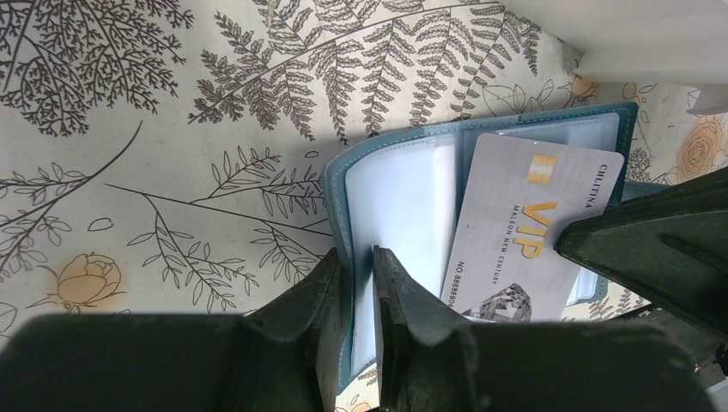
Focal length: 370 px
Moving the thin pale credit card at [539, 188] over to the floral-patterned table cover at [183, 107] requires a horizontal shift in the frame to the left.
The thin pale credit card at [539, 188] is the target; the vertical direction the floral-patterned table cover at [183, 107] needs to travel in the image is down.
